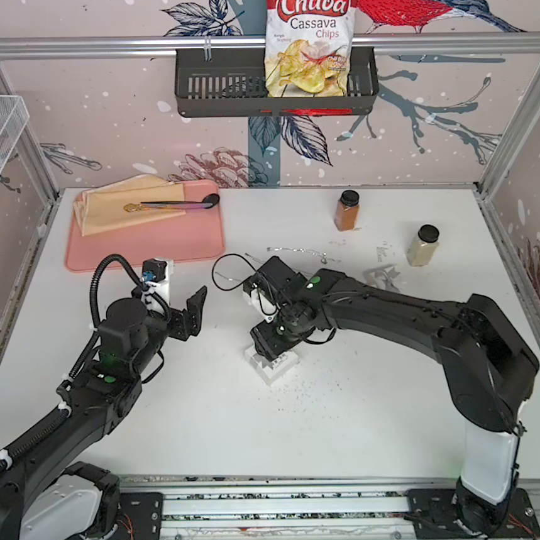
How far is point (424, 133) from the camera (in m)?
1.15
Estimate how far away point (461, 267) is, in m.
1.07
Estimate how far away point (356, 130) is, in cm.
115.0
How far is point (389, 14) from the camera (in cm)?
92.9
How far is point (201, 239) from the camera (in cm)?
111.8
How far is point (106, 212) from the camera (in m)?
1.18
